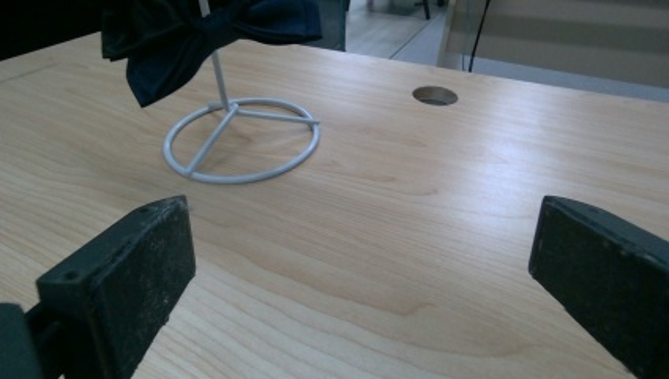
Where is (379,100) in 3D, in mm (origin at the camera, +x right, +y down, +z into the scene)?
(49, -95, 369)

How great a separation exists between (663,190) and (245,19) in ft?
1.063

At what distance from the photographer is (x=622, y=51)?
1172 millimetres

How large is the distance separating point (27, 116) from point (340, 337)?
38.6cm

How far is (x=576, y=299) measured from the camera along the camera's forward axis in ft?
0.255

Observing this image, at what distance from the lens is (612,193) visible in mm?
257

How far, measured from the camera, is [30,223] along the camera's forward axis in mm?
232

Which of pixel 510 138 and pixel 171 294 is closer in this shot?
pixel 171 294

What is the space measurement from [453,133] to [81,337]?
0.315 metres

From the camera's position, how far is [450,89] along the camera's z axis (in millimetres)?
392

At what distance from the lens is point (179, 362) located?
0.164 meters

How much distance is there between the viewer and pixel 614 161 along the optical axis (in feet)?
0.942

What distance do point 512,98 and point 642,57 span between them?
3.974ft

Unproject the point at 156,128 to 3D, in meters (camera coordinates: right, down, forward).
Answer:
(-0.168, -0.057, 0.325)

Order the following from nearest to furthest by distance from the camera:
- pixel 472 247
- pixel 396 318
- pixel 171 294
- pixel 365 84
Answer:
1. pixel 171 294
2. pixel 396 318
3. pixel 472 247
4. pixel 365 84

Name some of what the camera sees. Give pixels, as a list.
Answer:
- bow tie (182, 40)

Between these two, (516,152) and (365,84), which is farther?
(365,84)

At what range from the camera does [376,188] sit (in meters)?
0.260
